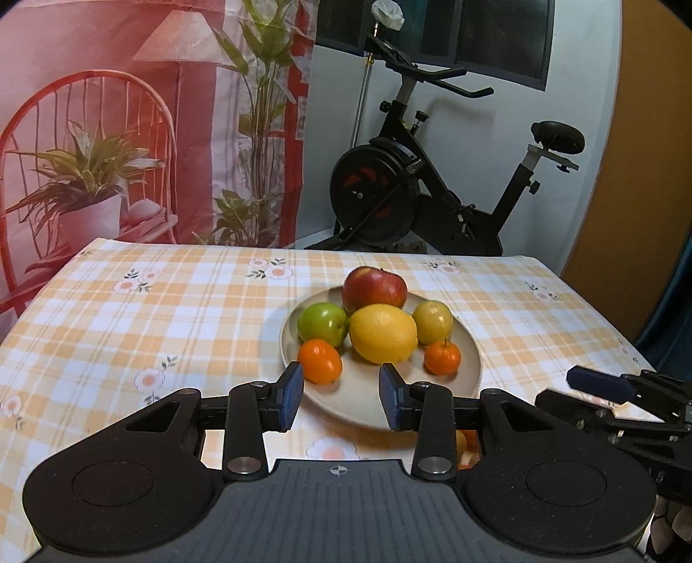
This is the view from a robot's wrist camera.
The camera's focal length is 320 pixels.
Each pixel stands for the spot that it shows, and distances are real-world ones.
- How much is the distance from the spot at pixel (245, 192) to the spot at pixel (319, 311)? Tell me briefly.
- Straight line: 66.6 centimetres.
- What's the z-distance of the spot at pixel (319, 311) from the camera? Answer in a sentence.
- The camera is 30.0 centimetres from the spot at pixel (319, 311).
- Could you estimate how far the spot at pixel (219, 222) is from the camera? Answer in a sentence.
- Its depth is about 80.3 centimetres.
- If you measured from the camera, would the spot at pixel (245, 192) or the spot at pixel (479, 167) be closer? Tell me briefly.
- The spot at pixel (245, 192), by the look of it.
